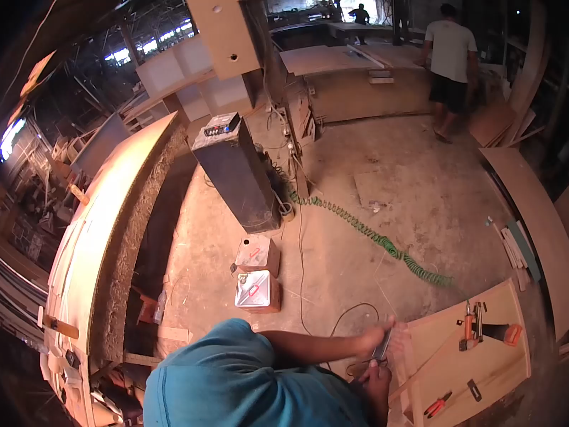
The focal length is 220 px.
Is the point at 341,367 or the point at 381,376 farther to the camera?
the point at 341,367

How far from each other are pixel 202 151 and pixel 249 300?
35.18 inches

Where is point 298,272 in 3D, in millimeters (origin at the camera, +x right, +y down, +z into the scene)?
(94, 414, 1508)

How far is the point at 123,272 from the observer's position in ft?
3.708

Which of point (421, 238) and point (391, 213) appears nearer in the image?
point (421, 238)

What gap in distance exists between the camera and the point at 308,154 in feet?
7.025

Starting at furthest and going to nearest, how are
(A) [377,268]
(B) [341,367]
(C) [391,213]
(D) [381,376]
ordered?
1. (C) [391,213]
2. (A) [377,268]
3. (B) [341,367]
4. (D) [381,376]

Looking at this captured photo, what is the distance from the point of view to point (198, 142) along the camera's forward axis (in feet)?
3.698

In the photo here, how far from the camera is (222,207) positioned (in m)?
2.022

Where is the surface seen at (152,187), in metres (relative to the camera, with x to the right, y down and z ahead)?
(-1.110, -0.217, 1.587)

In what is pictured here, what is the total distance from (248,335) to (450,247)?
160.6cm

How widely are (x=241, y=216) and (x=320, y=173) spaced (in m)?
0.845

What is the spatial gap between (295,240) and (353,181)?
734 mm

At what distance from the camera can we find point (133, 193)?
131.9 cm

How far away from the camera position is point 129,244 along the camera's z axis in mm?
1237

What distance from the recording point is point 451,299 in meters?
1.051

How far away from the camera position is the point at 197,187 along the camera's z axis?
2.228m

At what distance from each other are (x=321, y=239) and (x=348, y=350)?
1221 millimetres

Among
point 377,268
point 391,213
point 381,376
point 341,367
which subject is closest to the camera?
point 381,376

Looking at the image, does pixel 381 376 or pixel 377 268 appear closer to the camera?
pixel 381 376

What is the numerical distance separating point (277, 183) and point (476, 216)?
181.4 centimetres

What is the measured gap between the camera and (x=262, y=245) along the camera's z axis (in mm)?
1420

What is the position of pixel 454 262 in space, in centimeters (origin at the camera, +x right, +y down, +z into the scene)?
(121.0, 34.4, 118.4)
